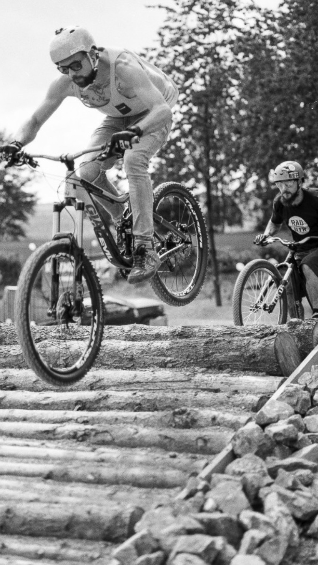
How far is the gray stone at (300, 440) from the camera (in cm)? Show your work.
Edge pixels: (288, 447), (308, 434)
Actual size ≈ 16.4 cm
Apparent size = √((308 − 288)² + (447 − 434)²) = 24 px
Focal length ≈ 780 px
Distance = focal length × actual size ÷ apparent size = 780 × 16.4 ÷ 24 = 533.0 cm
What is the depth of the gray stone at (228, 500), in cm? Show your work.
Edge pixels: (206, 502), (248, 502)
Actual size ≈ 23.9 cm
Apparent size = 248 − 206 = 42 px
Distance = focal length × actual size ÷ apparent size = 780 × 23.9 ÷ 42 = 443.9 cm
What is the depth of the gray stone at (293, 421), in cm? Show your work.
Edge pixels: (283, 420), (303, 431)
Actual size ≈ 17.0 cm
Apparent size = √((303 − 283)² + (431 − 420)²) = 23 px
Distance = focal length × actual size ÷ apparent size = 780 × 17.0 ÷ 23 = 576.5 cm
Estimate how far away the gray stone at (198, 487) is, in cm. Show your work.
Edge pixels: (185, 488), (209, 488)
Actual size ≈ 14.0 cm
Apparent size = 209 − 185 = 24 px
Distance = focal length × actual size ÷ apparent size = 780 × 14.0 ÷ 24 = 455.0 cm
